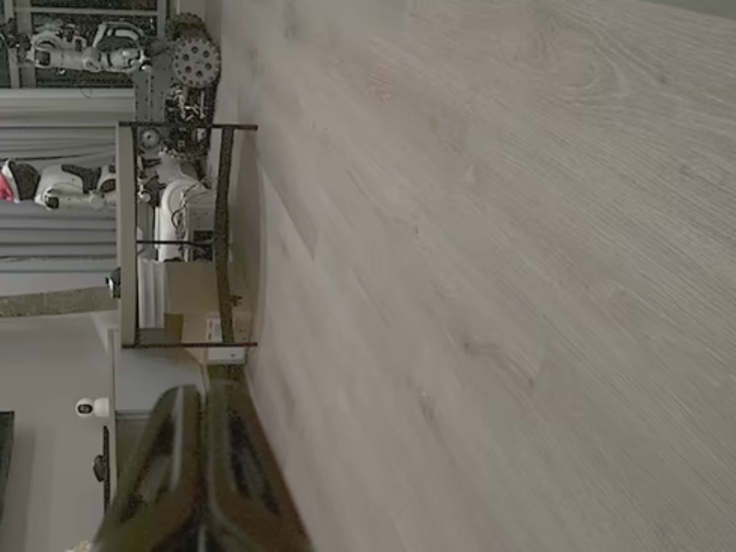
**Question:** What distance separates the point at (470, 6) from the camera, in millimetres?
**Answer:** ~1076 millimetres

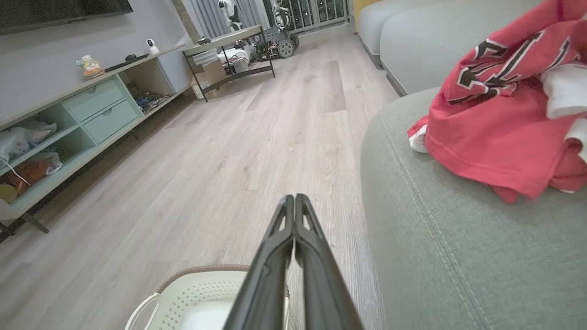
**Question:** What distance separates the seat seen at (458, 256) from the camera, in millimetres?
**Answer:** ~206 millimetres

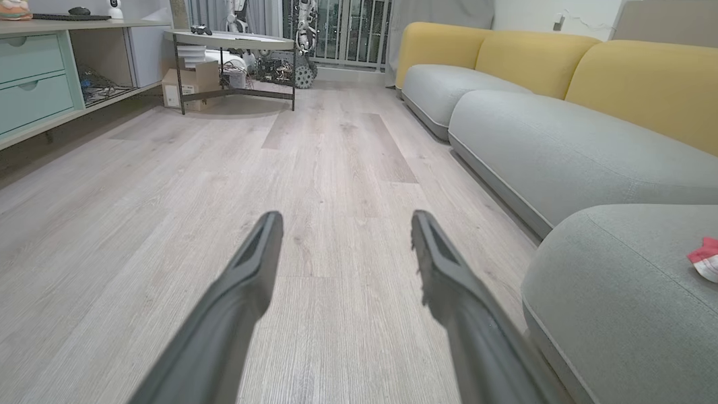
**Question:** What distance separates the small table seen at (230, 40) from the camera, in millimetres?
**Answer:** ~1857 millimetres

